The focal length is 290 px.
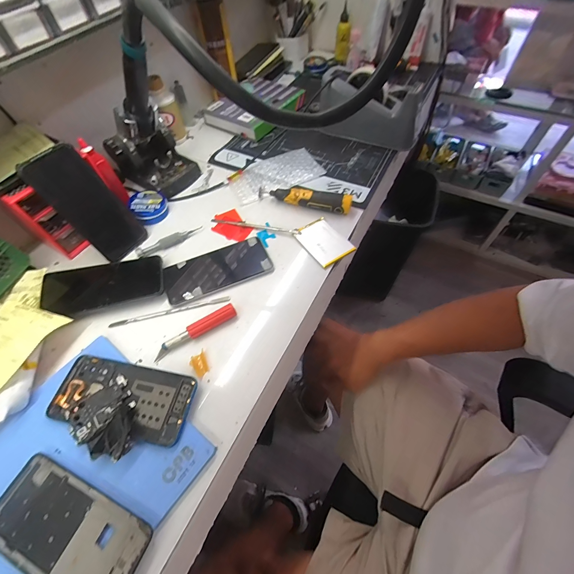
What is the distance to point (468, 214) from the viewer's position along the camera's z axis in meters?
1.297

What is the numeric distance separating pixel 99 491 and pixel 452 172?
142.3 centimetres

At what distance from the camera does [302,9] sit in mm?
832

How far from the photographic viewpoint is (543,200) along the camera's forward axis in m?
1.156

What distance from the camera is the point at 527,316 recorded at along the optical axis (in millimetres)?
371

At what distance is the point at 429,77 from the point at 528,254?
3.040 feet

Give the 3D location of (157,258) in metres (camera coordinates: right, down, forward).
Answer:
(-0.198, -0.043, 0.447)

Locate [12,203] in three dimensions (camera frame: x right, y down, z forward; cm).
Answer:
(-36.4, -11.0, 38.6)

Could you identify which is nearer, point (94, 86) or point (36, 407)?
point (36, 407)

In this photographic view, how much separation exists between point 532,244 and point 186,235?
1483 mm

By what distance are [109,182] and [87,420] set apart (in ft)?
1.205

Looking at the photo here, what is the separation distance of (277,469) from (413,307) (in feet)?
2.708

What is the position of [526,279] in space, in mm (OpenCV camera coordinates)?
(1131, -35, 1375)

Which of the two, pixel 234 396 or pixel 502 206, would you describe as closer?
pixel 234 396

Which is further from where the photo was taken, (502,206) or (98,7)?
(502,206)

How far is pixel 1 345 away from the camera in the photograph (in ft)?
1.167

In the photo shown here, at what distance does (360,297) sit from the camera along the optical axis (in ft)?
4.065

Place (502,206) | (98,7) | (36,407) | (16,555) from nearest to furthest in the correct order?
(16,555) → (36,407) → (98,7) → (502,206)

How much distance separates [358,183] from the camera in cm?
53.9

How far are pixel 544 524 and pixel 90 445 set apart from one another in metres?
0.430

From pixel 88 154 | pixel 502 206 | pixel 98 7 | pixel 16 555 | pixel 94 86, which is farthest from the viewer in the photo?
pixel 502 206

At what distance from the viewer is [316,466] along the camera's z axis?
3.133 feet

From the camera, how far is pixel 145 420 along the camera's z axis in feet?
1.072
